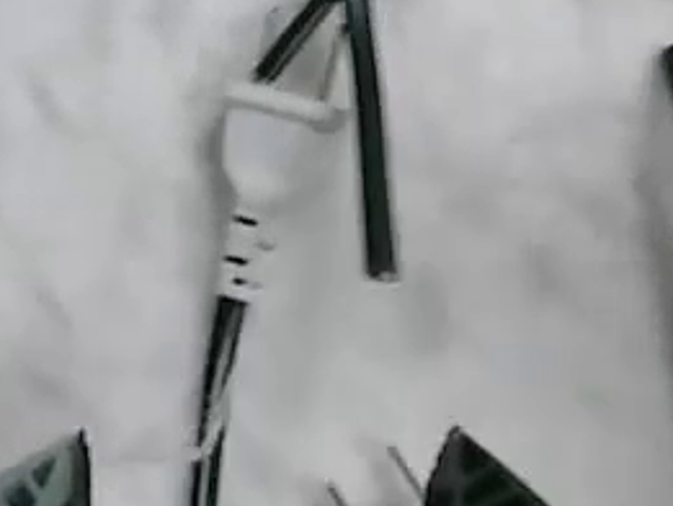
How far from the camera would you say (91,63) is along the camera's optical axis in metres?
0.216

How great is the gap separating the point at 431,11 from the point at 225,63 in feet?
0.124

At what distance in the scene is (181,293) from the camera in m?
0.210

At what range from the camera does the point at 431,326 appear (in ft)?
0.678

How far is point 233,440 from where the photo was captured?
0.206m

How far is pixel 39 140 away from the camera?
0.705 feet

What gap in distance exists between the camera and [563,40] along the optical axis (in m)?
0.212

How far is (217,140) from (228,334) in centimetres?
3.6

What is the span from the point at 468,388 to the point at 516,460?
0.047 feet

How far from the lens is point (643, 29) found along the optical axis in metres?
0.211

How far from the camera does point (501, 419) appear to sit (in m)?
0.204

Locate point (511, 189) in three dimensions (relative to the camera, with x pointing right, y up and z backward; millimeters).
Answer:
(30, 11, -209)

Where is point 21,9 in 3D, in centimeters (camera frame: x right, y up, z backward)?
(-6.0, 4.7, -21.8)

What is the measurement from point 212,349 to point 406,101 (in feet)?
0.184

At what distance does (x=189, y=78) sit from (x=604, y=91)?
0.073 meters

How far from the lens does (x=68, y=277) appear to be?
0.211 metres

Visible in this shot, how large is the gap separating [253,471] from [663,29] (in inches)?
4.08

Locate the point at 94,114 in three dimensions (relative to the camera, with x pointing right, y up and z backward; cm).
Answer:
(-4.5, 2.6, -21.5)
